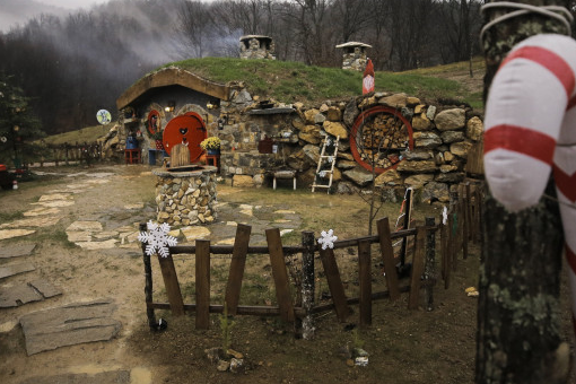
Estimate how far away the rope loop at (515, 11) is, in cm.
134.6
